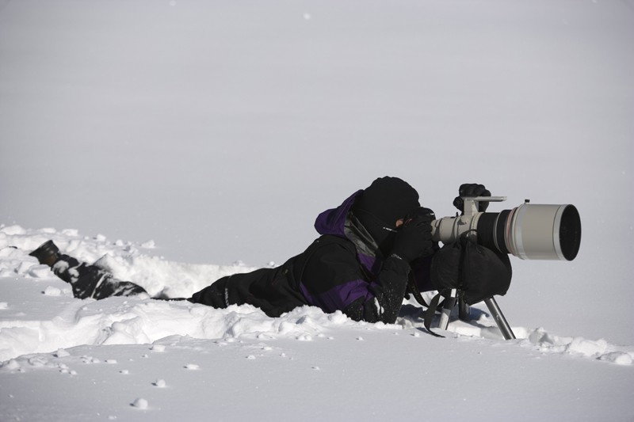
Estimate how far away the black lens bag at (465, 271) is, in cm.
679.7
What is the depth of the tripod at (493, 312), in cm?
705.1
